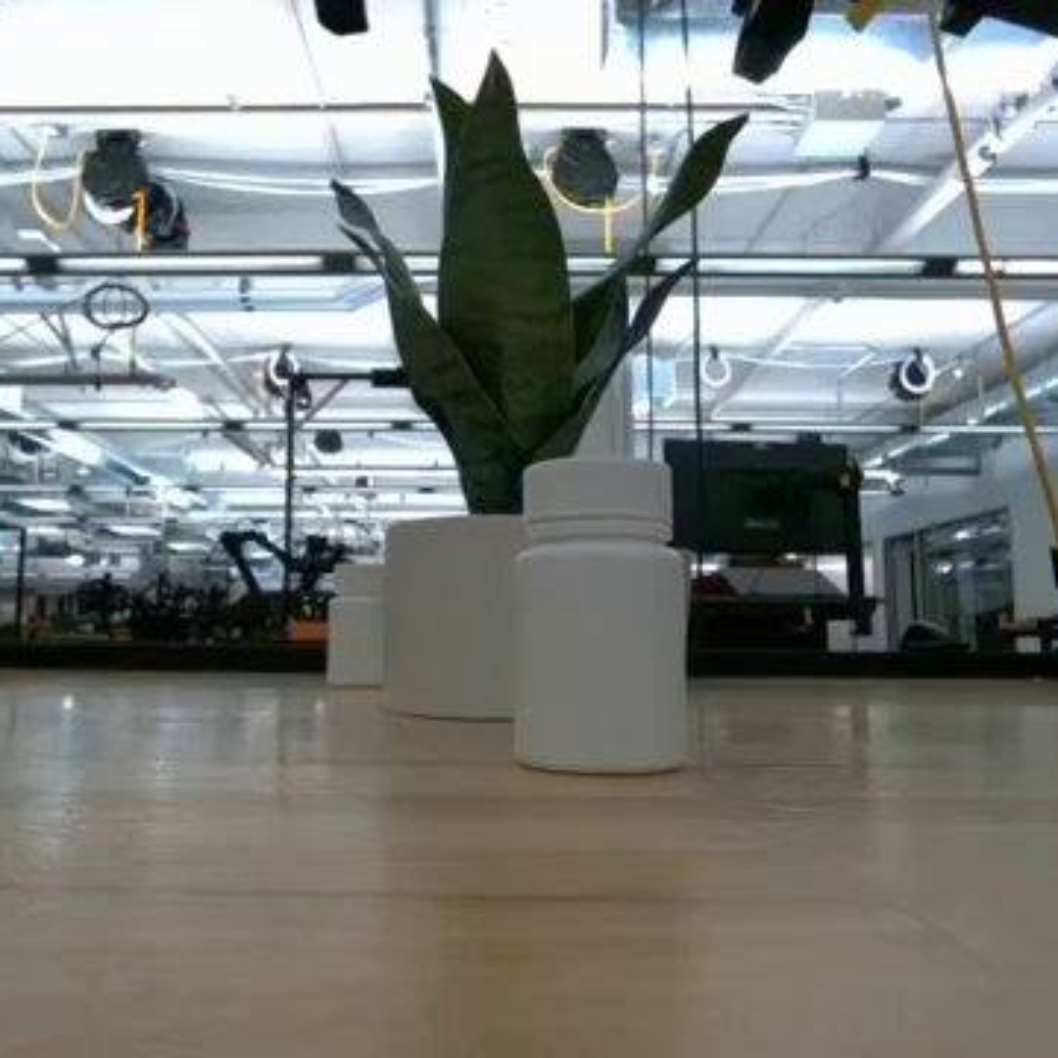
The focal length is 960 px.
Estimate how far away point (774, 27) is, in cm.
37.8
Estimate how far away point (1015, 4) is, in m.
0.329
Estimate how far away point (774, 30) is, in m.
0.378
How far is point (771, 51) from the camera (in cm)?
38.7
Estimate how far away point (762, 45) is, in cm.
38.5
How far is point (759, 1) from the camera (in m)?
0.402
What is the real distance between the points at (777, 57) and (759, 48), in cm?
0.8
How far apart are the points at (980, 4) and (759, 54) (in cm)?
8.4
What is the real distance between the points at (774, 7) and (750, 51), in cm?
2.7
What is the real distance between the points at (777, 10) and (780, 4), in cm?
0.4
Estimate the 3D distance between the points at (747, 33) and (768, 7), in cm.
3.1
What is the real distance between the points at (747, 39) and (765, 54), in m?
0.010
